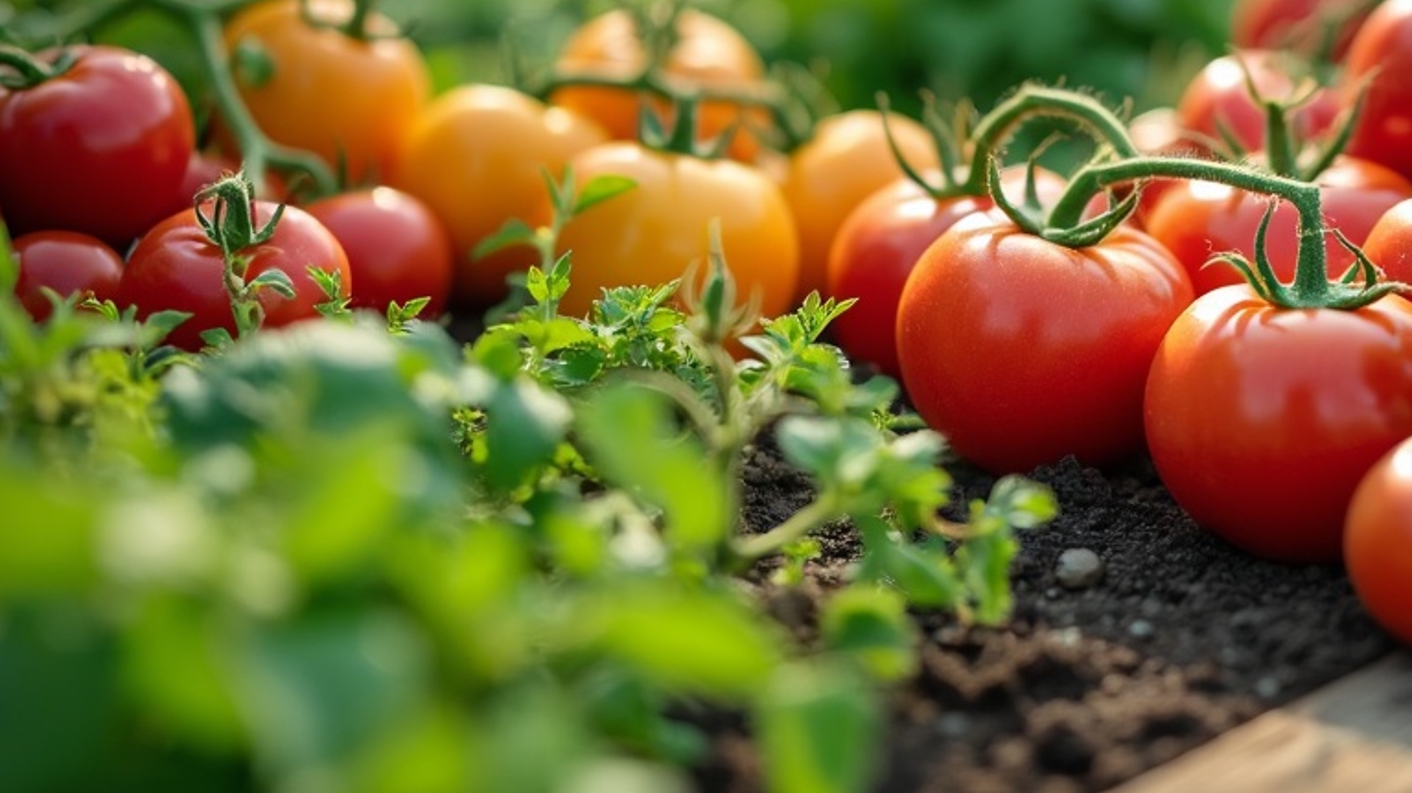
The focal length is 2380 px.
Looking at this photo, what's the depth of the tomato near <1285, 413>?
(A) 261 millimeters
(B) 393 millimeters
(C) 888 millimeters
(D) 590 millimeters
D
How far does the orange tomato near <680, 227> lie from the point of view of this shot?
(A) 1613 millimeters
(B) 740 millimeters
B
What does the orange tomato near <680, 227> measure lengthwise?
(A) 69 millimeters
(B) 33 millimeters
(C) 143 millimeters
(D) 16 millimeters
A
